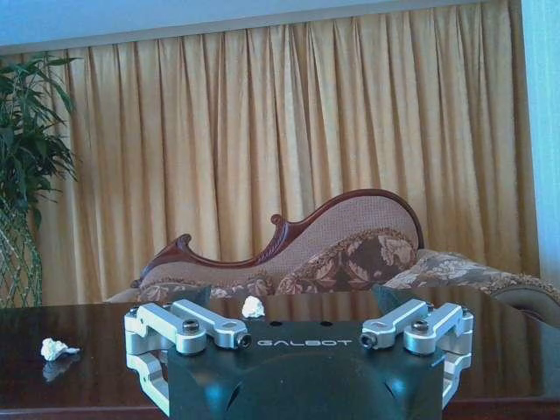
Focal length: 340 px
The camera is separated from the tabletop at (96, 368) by 0.49 m.
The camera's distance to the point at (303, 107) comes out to 2.50 m.
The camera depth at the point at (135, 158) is 2.58 m.
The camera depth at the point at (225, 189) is 2.56 m.
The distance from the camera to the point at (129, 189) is 2.58 m.
